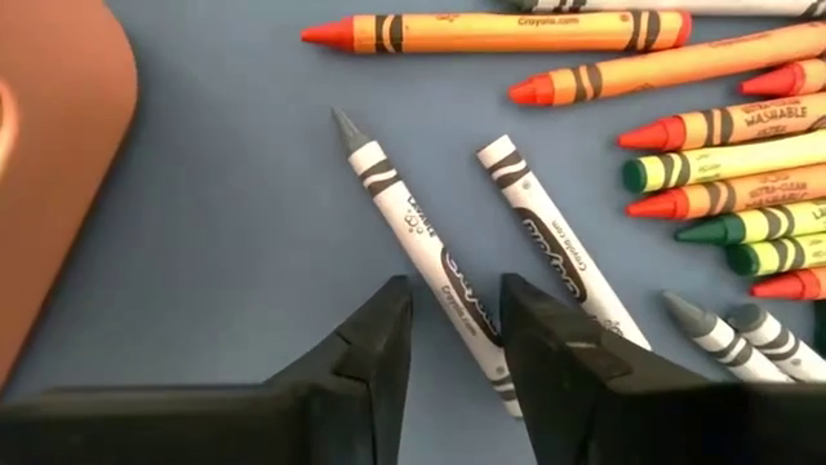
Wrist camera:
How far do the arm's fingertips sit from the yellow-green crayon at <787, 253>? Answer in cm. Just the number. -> 8.3
